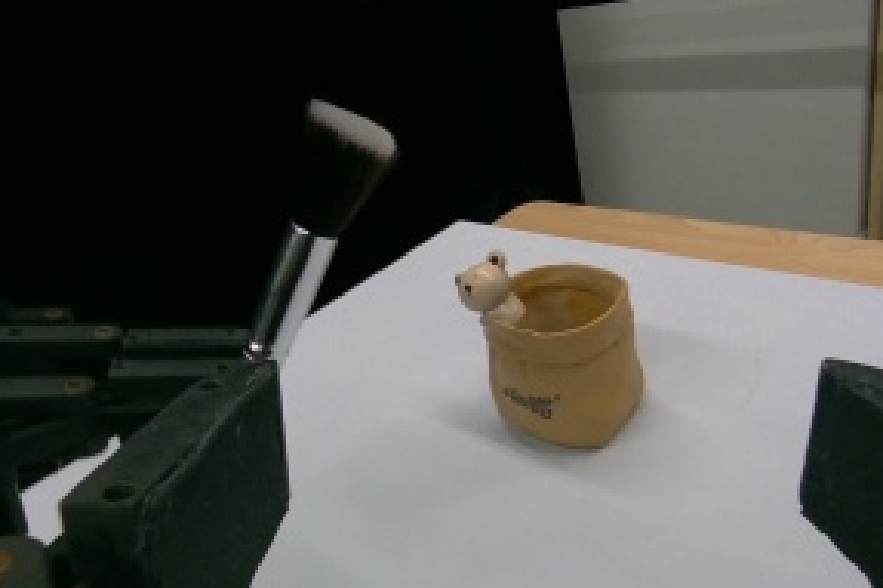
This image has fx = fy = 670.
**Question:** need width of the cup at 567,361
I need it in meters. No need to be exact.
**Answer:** 0.08

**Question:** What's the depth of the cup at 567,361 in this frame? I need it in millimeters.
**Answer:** 325

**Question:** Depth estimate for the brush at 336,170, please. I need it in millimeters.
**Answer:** 171

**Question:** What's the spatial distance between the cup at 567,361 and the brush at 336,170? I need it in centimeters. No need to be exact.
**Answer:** 18

